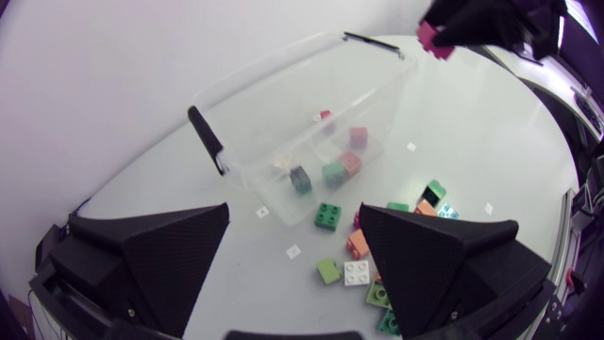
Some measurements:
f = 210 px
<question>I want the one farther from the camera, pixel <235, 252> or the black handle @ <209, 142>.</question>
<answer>The farther one is pixel <235, 252>.</answer>
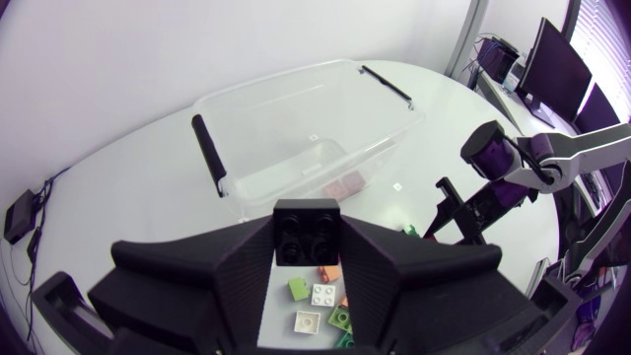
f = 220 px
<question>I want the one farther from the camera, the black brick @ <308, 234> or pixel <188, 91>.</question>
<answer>The farther one is pixel <188, 91>.</answer>
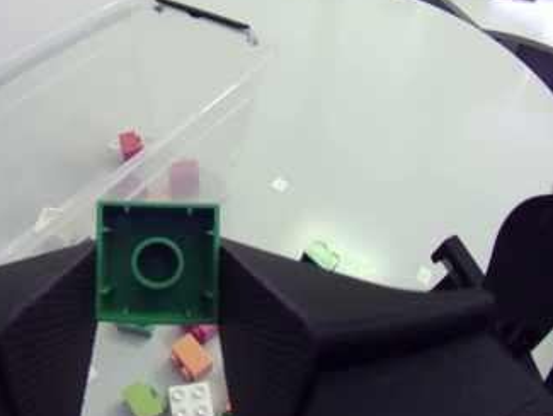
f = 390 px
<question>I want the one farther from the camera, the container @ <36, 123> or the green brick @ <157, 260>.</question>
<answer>The farther one is the container.</answer>
